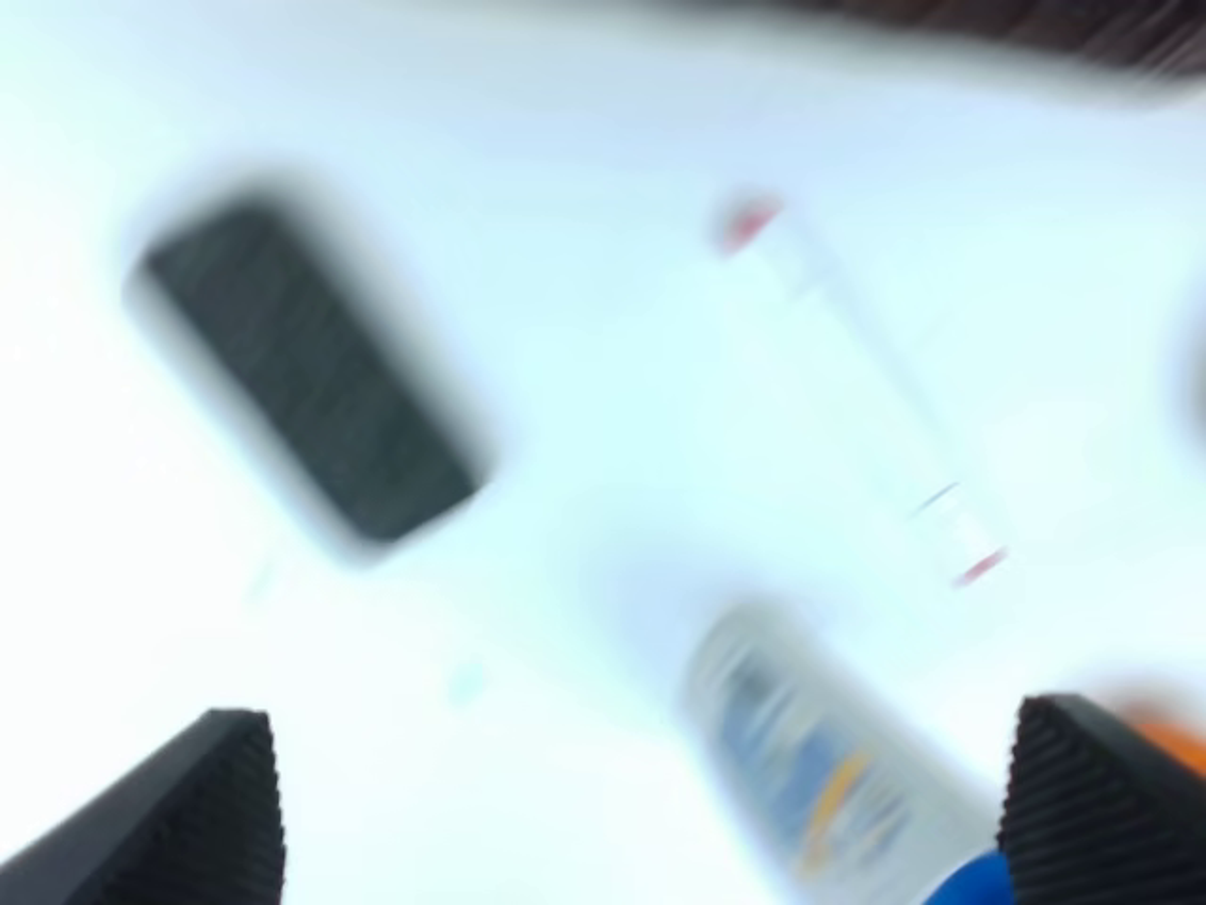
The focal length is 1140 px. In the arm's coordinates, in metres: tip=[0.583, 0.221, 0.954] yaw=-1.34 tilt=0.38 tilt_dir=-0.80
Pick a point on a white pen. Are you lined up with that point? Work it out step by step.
White pen: pixel (860, 389)
Going straight down, the gripper lands at: (369, 413)
Error right in the image ≈ 0.155 m
Error up in the image ≈ 0.000 m
Image right, in the arm's axes = (cos(yaw), sin(yaw)) = (cos(-1.34), sin(-1.34)) = (0.229, -0.973)
Image up, in the arm's axes = (-sin(yaw), cos(yaw)) = (0.973, 0.229)
Move = error right · image right + error up · image up = 0.155 · (0.229, -0.973) + 0.000 · (0.973, 0.229) = (0.035, -0.151) m
Target = tip + move = (0.583, 0.221) + (0.035, -0.151) = (0.618, 0.070) m
Length of the move = √(0.035² + (-0.151)²) = 0.155 m
Lined up (within 0.02 m)? 0.155 ≥ 0.02, so no
